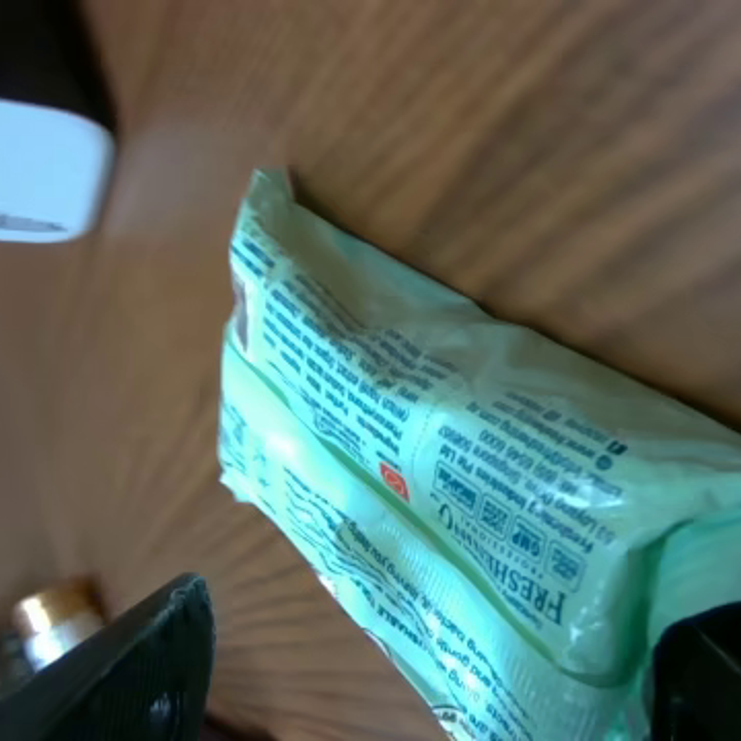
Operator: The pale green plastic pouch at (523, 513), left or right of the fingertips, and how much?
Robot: Right: 13 millimetres.
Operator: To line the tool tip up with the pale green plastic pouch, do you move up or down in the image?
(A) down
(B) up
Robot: B
